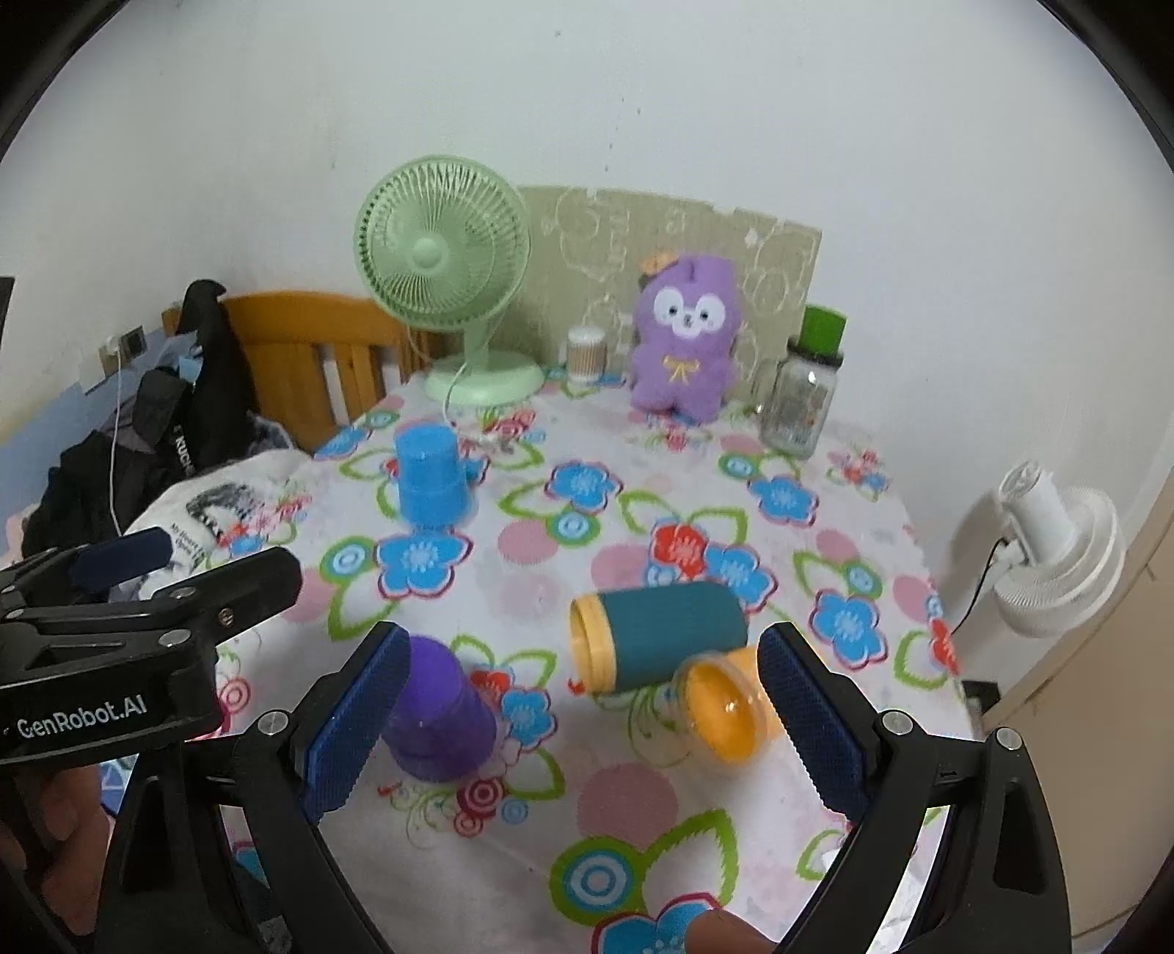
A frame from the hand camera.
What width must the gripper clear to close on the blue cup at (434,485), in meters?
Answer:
0.059 m
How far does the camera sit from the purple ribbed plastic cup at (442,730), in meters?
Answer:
Its depth is about 0.189 m.
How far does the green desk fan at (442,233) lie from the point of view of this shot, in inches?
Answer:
It's about 15.9 in away.
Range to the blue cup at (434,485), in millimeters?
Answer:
364 mm or so.
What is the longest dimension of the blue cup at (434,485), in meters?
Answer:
That's around 0.091 m.
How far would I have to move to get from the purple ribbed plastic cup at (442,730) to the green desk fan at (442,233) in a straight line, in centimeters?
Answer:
My estimate is 45.6 cm.
